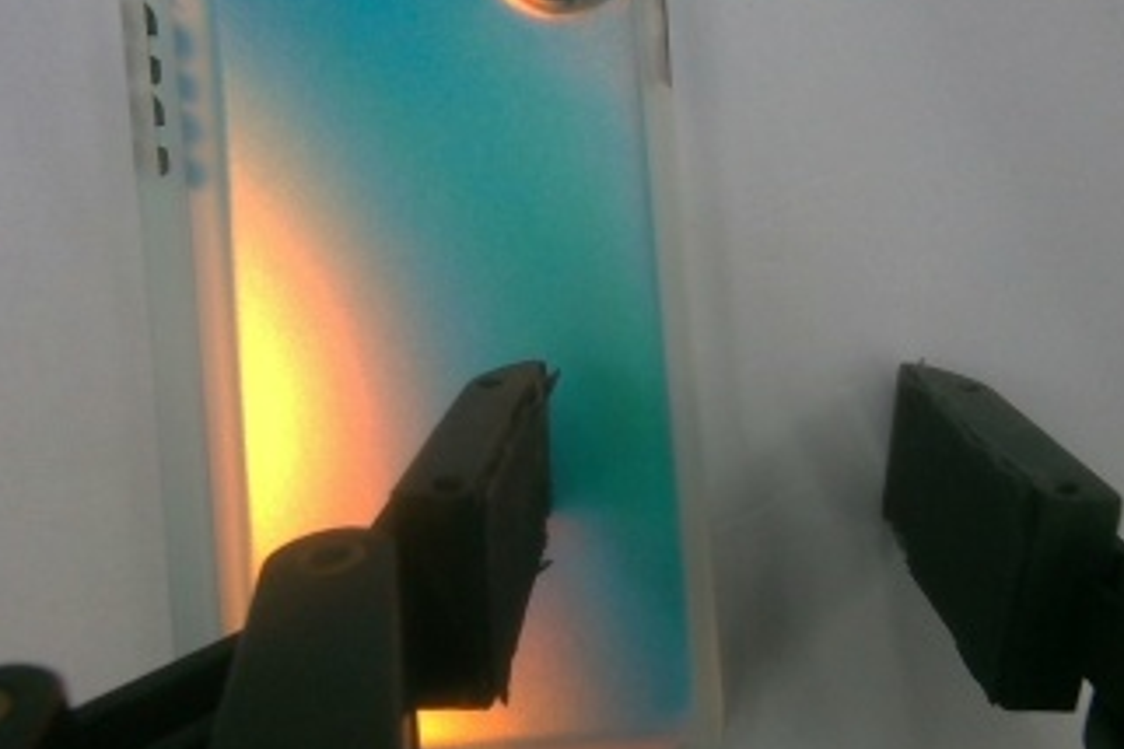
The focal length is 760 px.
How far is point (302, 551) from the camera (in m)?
0.064
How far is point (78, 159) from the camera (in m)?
0.118
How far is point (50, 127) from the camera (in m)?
0.119
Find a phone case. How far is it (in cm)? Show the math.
Position in the image: (404, 148)
Endpoints: (157, 384), (677, 343)
Apparent size = sqrt((677 - 157)**2 + (384 - 343)**2) = 522 px
True size ~ 8.1 cm
Distance = focal length * true size / apparent size = 760 * 8.1 / 522 = 11.8 cm
